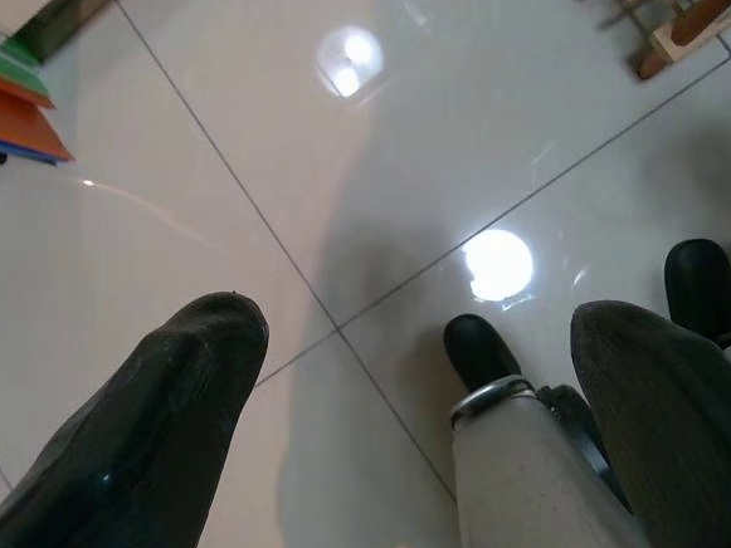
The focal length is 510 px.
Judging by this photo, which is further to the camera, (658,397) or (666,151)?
(666,151)

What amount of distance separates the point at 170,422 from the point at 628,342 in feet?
0.230

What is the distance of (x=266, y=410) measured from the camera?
721 mm

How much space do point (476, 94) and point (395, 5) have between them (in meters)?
0.159

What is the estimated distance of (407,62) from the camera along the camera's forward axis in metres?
0.654

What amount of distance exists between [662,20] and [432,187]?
13.41 inches

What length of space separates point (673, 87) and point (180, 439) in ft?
2.322

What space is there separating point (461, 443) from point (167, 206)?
594mm

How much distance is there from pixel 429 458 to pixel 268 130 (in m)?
0.499

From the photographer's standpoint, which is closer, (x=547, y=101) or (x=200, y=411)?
(x=200, y=411)

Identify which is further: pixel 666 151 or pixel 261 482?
pixel 261 482

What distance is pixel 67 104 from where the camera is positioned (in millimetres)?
754

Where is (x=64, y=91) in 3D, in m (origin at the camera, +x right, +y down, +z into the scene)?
(-0.447, -0.273, 0.754)

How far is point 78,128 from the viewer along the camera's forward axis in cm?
75.3

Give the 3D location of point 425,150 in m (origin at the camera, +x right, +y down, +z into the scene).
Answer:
(0.081, -0.162, 0.657)

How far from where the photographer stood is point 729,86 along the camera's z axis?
0.585 metres

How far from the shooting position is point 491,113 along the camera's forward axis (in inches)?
25.13

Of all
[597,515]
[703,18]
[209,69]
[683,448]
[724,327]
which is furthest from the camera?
[209,69]

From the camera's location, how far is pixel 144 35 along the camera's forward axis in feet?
2.373

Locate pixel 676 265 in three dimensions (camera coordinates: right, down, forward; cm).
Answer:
(37.9, -1.0, 60.1)

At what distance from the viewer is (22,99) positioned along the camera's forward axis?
0.723 meters

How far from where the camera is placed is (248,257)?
0.714 metres

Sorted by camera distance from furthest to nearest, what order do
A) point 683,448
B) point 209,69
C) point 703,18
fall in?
point 209,69
point 703,18
point 683,448
